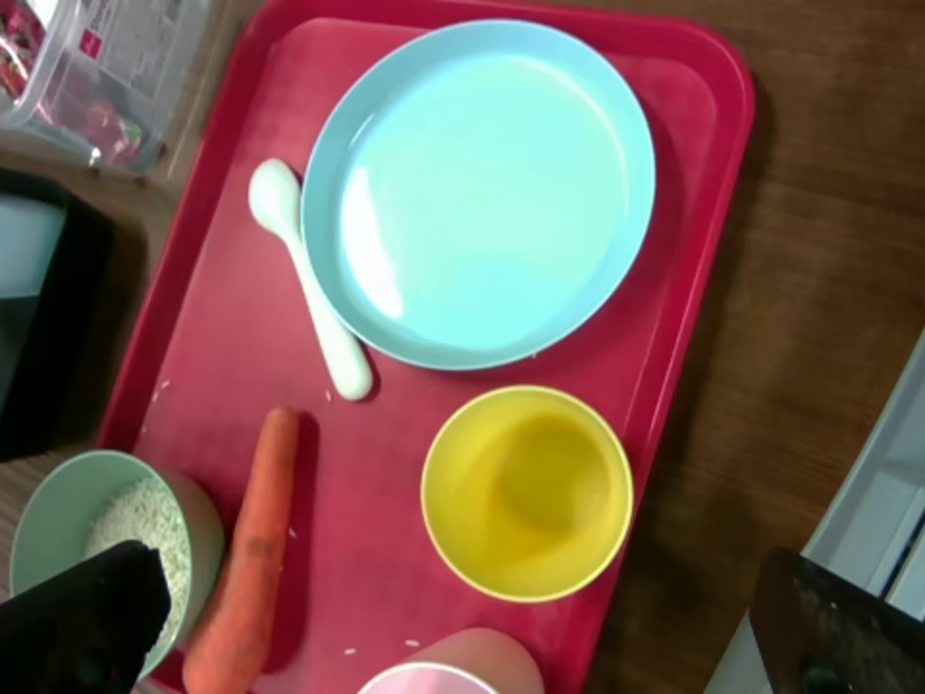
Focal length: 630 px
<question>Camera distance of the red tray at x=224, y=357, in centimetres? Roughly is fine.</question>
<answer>37</answer>
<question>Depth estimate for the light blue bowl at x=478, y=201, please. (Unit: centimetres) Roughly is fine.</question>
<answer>33</answer>
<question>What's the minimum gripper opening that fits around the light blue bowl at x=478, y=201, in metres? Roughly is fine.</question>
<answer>0.18</answer>
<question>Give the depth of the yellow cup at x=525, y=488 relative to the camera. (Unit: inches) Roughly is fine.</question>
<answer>11</answer>
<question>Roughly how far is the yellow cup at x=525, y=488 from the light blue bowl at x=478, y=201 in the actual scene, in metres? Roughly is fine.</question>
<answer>0.15</answer>
